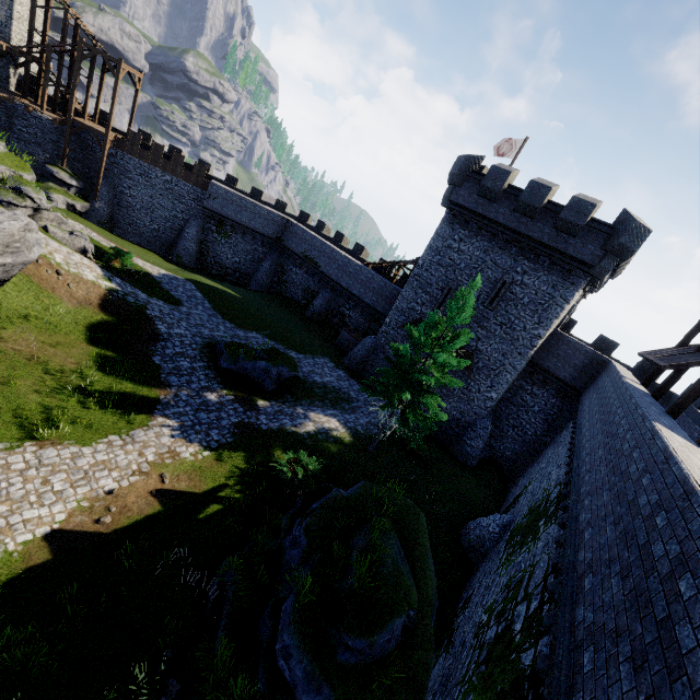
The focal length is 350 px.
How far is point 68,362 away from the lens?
14.9m

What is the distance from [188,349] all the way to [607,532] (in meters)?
19.2

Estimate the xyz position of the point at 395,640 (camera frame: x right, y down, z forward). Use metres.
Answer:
(1.13, 7.23, 8.72)

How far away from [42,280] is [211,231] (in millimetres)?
22668

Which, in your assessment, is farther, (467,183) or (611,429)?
(467,183)

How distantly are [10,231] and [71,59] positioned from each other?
33136mm

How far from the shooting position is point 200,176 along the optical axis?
3431 centimetres

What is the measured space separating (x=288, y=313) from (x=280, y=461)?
19.9 meters

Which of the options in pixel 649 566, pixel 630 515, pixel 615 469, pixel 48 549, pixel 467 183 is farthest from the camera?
pixel 467 183

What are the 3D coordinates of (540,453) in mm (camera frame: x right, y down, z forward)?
(12926, 7000, 23703)

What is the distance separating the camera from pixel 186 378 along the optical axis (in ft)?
58.0

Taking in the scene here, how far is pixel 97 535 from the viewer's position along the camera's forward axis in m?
10.3

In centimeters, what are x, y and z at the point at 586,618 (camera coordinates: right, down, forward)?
(324, 367, 479)

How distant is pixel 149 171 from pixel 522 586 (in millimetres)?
41460

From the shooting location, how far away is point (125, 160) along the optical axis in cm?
3312

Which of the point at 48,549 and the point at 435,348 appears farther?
the point at 435,348

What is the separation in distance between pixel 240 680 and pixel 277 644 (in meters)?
1.05

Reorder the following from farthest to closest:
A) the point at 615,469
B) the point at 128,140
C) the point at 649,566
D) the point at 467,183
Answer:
the point at 128,140 > the point at 467,183 > the point at 615,469 > the point at 649,566

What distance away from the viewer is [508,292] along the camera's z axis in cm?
2225

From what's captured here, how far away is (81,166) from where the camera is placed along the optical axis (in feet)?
107

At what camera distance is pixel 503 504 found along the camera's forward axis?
72.8 ft

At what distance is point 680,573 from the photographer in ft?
12.6

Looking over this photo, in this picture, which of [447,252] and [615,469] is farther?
[447,252]
